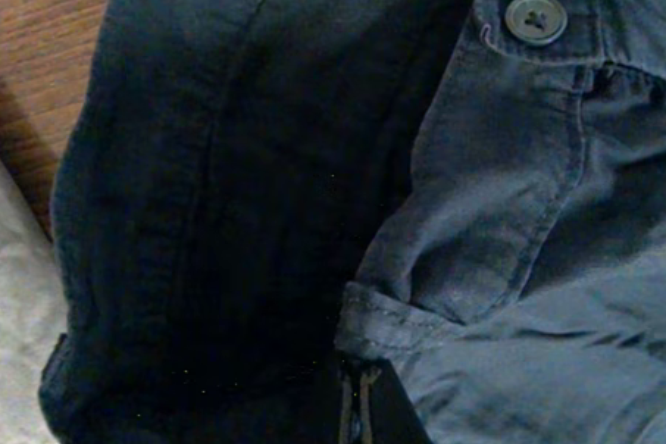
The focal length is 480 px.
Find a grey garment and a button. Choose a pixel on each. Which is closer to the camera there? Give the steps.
Grey garment: pixel (619, 365), depth ≈ 18.1 cm
Button: pixel (534, 16), depth ≈ 14.2 cm
Comparison: 14.2 < 18.1
Answer: button
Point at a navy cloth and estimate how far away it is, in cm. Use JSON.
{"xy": [613, 260], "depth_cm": 15.3}
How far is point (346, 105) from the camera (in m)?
0.15
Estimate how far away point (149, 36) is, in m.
0.13
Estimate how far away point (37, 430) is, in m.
0.18
